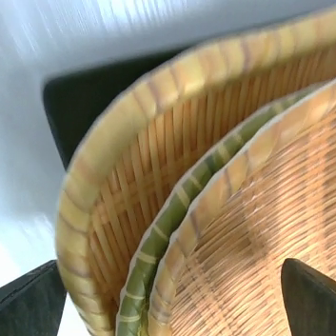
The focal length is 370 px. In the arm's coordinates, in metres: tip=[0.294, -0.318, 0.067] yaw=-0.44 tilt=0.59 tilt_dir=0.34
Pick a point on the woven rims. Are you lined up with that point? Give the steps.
Woven rims: pixel (134, 303)
Spot straight below the gripper: (172, 269)
Error right in the image ≈ -0.021 m
Error up in the image ≈ 0.003 m
Image right, in the arm's axes = (cos(yaw), sin(yaw)) = (cos(-0.44), sin(-0.44)) = (0.905, -0.426)
Image up, in the arm's axes = (-sin(yaw), cos(yaw)) = (0.426, 0.905)
Move = error right × image right + error up × image up = -0.021 × (0.905, -0.426) + 0.003 × (0.426, 0.905) = (-0.018, 0.012) m
New position = tip + move = (0.294, -0.318) + (-0.018, 0.012) = (0.276, -0.306) m
Length of the move = √((-0.018)² + 0.012²) = 0.022 m
Lined up (within 0.02 m)? 0.022 ≥ 0.02, so no
